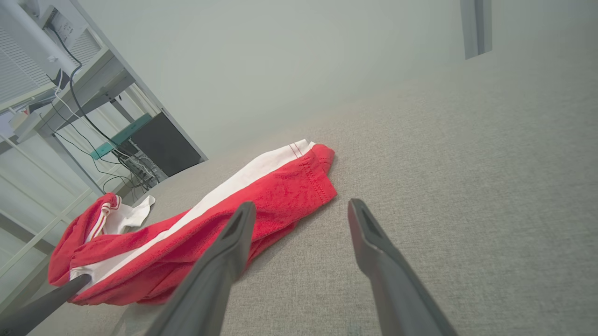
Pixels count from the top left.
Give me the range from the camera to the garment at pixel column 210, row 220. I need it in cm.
About 20.1 centimetres from the camera.

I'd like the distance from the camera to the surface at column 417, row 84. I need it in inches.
Approximately 13.5 inches.

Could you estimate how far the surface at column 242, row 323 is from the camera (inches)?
Around 7.4 inches.

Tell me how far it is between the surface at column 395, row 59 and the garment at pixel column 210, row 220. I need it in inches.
My estimate is 25.4 inches.

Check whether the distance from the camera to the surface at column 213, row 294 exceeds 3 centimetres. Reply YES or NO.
YES

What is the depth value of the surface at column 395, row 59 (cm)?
60.9 centimetres, roughly.

